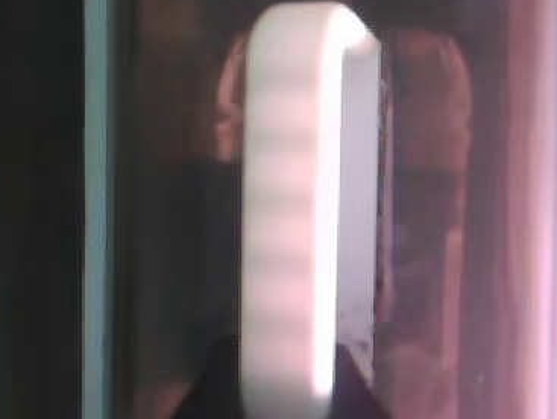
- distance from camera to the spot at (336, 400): 3.8in
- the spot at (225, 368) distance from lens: 4.1in
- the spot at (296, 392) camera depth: 3.8in
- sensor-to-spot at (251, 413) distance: 3.8in
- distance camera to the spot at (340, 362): 4.2in
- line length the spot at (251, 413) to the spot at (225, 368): 0.3in
